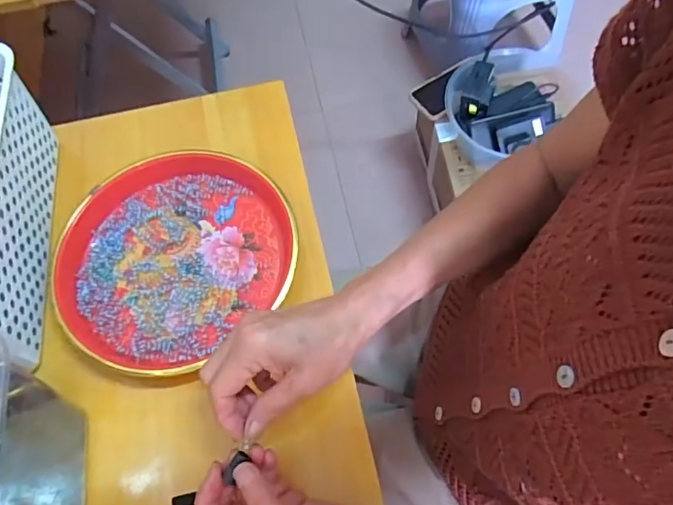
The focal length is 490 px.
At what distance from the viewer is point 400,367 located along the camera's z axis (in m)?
0.51

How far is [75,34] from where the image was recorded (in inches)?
45.87

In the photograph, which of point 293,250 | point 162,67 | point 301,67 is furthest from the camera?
point 301,67

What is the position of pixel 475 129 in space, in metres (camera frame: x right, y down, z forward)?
(0.246, -0.218, 0.876)

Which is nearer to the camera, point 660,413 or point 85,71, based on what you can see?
point 660,413

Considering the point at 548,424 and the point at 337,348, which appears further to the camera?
the point at 337,348

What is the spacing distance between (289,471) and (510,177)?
0.29m

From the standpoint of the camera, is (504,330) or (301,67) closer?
(504,330)

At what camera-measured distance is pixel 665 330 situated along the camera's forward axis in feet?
0.67

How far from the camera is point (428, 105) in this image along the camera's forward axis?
37.86 inches

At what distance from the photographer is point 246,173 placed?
49.2cm

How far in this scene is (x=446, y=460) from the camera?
424 millimetres

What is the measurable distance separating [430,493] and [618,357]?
0.847ft

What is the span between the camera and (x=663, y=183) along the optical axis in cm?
21.0

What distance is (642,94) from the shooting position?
23.5 cm

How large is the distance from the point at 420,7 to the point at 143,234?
105.1 cm

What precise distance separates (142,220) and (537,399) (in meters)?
0.39

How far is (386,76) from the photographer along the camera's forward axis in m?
1.28

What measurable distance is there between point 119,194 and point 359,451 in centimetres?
33.8

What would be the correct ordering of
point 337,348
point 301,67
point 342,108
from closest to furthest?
point 337,348 → point 342,108 → point 301,67

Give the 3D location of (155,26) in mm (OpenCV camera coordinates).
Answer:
(-438, -548, 1193)

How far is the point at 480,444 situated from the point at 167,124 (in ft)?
1.53

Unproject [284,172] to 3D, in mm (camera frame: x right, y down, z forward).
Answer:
(-56, -87, 535)
